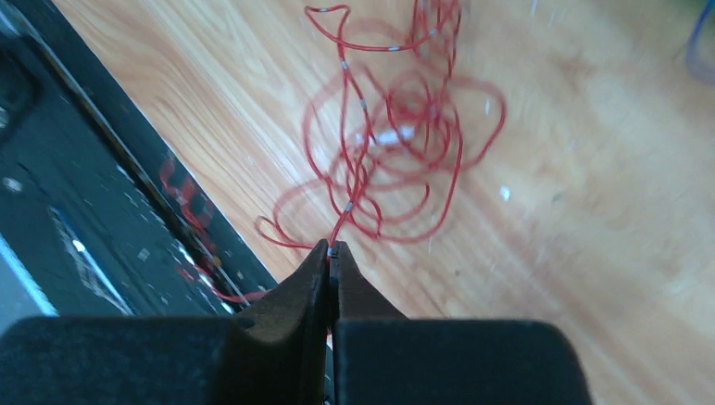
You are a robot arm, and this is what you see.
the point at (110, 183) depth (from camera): 27 cm
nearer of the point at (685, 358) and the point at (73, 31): The point at (685, 358)
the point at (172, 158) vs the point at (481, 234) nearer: The point at (481, 234)
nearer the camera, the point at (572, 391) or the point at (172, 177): The point at (572, 391)
